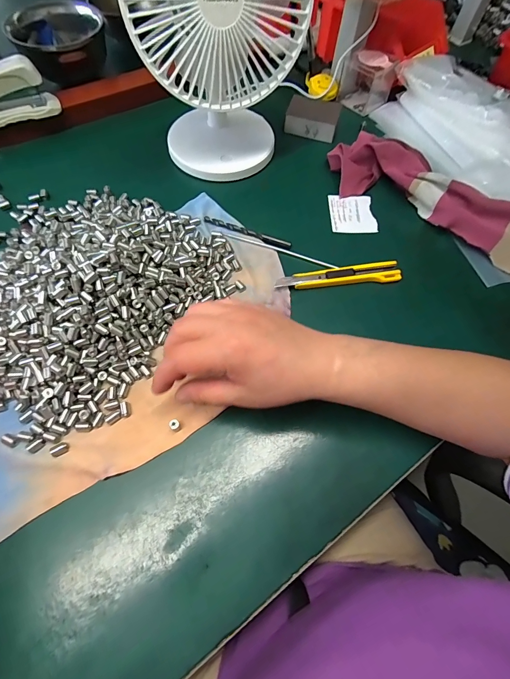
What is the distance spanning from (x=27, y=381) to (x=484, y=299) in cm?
44.2

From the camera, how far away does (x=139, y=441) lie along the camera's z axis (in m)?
0.274

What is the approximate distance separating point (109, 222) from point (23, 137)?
0.747ft

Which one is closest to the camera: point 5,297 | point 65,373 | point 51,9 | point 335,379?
point 335,379

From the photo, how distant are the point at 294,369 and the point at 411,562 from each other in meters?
0.333

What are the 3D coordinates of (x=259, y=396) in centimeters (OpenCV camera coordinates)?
(0.4, 4.0, 23.7)

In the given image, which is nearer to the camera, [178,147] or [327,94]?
[178,147]

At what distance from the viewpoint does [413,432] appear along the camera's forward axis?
269mm

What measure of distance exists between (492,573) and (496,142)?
58.6cm

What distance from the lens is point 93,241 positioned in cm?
32.6

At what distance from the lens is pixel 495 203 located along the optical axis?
1.192 feet

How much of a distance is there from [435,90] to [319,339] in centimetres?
43.4

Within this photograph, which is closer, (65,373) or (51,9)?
(65,373)

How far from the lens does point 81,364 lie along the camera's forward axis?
289 millimetres

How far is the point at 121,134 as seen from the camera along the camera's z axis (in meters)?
0.524

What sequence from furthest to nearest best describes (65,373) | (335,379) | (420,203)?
(420,203)
(65,373)
(335,379)

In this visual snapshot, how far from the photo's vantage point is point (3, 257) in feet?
1.136

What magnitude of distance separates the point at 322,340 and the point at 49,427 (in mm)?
229

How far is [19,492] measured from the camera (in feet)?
0.838

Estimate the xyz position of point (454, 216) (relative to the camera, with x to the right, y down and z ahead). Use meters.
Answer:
(0.223, -0.137, 0.376)

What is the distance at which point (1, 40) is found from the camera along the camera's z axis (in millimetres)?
436

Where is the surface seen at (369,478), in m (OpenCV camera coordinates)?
(0.090, 0.109, 0.263)

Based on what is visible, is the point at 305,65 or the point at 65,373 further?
the point at 305,65
